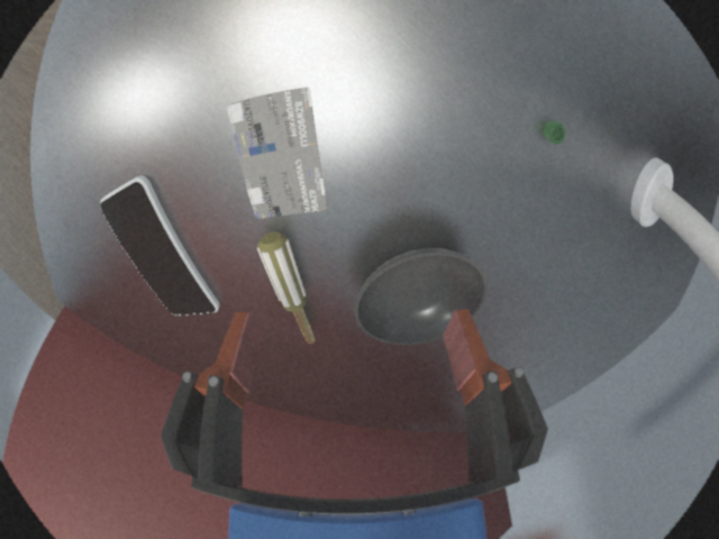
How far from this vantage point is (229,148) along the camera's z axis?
5.43 inches

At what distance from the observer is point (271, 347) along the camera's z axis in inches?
11.41

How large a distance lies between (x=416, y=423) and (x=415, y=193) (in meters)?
0.654

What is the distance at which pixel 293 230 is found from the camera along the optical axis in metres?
0.184

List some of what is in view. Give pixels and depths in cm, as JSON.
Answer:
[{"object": "nut", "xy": [557, 134], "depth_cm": 13.0}, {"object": "phone", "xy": [156, 248], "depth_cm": 17.3}, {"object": "screwdriver", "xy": [285, 277], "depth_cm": 18.6}, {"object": "bowl", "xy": [419, 295], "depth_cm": 23.4}, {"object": "card", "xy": [279, 152], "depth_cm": 14.3}]

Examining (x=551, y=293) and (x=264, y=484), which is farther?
(x=264, y=484)

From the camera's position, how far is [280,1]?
7.9cm

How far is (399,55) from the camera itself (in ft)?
0.353

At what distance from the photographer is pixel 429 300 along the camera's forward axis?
23.9cm

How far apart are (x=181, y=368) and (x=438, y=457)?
89.4 centimetres

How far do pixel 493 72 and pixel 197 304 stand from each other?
321mm

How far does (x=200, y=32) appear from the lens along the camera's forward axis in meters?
0.081

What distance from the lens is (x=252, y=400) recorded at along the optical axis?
0.425 metres

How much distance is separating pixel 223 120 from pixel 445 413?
2.322 ft

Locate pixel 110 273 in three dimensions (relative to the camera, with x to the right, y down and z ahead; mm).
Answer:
(-295, 5, 196)

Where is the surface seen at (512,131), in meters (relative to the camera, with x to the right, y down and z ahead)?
(0.108, -0.097, 0.137)

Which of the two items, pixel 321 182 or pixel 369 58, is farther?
pixel 321 182
